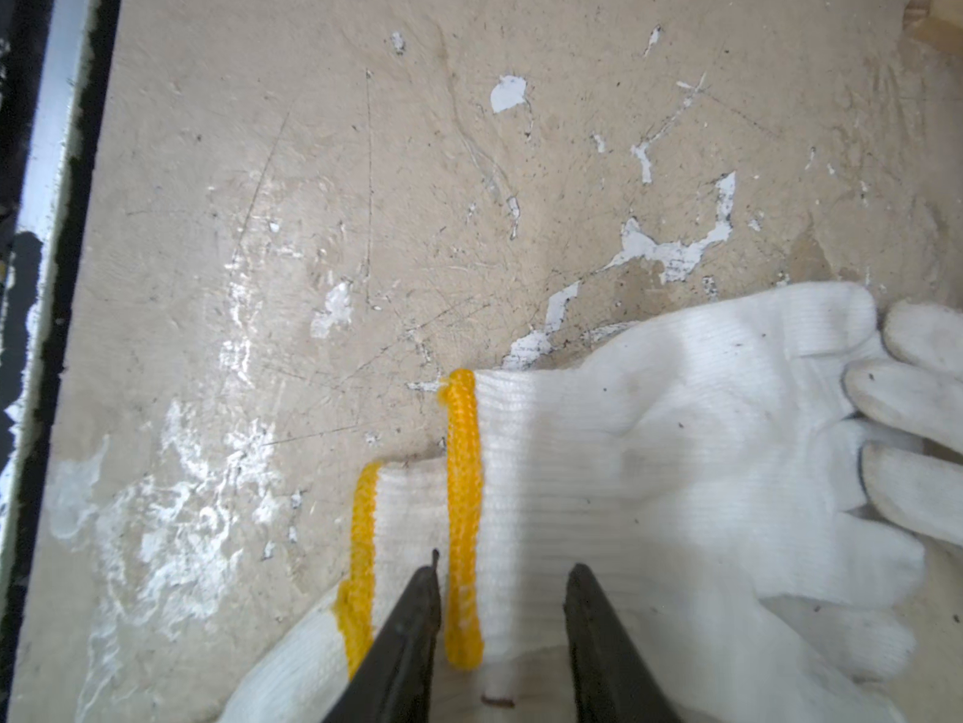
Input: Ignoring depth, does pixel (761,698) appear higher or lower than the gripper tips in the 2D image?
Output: Pixel (761,698) is lower in the 2D image.
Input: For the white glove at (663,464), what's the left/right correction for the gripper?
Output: My estimate is 2.0 in to the right.
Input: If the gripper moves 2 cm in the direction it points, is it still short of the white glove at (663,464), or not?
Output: Yes.
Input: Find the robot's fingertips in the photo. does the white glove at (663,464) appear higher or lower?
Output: The white glove at (663,464) is higher in the photo.
